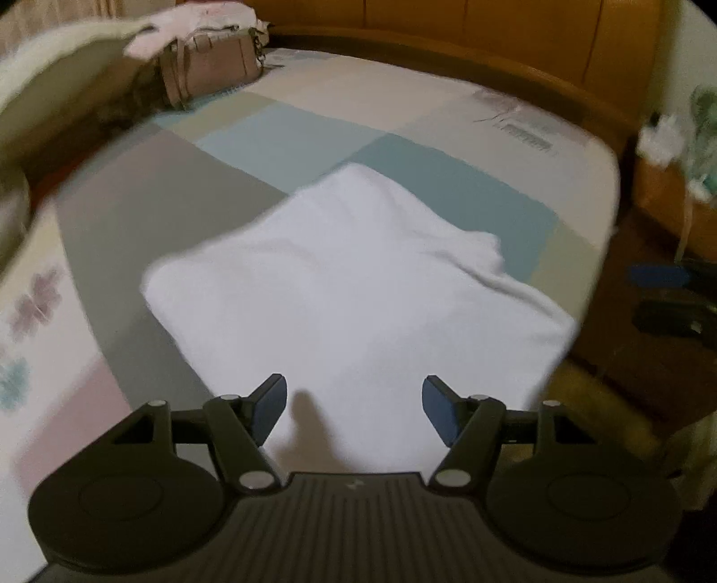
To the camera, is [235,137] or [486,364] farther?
[235,137]

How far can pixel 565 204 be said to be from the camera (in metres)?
0.36

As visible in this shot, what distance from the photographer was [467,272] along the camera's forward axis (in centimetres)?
24.8

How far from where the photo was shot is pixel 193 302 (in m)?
0.22

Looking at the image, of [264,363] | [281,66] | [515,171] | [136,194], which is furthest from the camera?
[281,66]

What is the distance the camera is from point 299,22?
70.7 centimetres

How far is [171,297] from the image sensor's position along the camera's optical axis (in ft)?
0.72

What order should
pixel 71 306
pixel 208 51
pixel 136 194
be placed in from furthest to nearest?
pixel 208 51 > pixel 136 194 > pixel 71 306

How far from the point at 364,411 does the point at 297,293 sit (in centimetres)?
9.6

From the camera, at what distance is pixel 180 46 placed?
1.449 feet

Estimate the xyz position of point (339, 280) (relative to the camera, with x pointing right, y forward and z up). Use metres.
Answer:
(-0.011, 0.246, 0.016)

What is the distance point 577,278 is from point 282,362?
30.2 centimetres

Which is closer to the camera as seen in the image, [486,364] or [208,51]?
[486,364]

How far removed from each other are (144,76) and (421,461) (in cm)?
82.0

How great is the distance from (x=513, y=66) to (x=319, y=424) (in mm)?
675

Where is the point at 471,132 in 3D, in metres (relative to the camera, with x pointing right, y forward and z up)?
(0.177, 0.439, 0.257)

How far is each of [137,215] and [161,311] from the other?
0.529ft

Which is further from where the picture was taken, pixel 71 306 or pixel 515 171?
pixel 515 171

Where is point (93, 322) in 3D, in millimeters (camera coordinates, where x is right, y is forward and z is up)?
(-225, 224, -17)

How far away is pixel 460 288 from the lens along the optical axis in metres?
0.24

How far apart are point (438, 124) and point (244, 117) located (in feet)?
0.96

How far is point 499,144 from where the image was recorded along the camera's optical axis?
16.82 inches

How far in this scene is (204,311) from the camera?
220 millimetres
